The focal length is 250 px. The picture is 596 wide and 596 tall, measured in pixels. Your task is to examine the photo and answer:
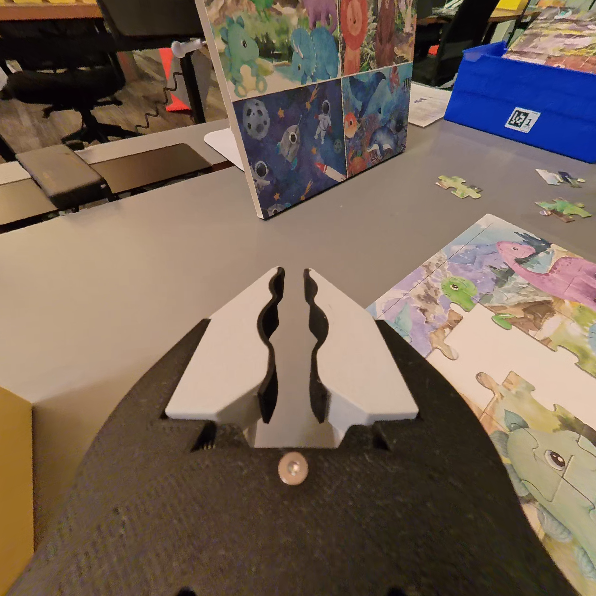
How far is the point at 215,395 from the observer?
0.223 feet

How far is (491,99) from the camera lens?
1.489 feet

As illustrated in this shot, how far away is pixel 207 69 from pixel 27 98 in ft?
3.28

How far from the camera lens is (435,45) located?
228.7cm

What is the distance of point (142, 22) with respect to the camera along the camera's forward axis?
18.6cm

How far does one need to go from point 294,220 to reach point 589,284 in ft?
1.00

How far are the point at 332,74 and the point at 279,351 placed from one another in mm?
305

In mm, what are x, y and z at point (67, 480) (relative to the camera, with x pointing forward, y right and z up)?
(140, -129, -102)

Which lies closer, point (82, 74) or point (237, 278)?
point (237, 278)

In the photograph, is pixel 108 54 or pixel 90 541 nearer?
pixel 90 541

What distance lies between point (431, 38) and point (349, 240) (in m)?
2.69

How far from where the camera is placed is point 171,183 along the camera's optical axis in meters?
0.34

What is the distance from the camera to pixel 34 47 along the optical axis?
1.01 meters

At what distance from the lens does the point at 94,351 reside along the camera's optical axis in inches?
7.35

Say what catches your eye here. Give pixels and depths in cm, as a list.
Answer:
- unfinished puzzle (503, 338): 20.6 cm

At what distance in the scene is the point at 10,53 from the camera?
3.242 feet

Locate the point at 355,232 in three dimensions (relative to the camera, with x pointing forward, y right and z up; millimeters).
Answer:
(285, 66, 74)

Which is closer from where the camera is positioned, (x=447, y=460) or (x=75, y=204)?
(x=447, y=460)
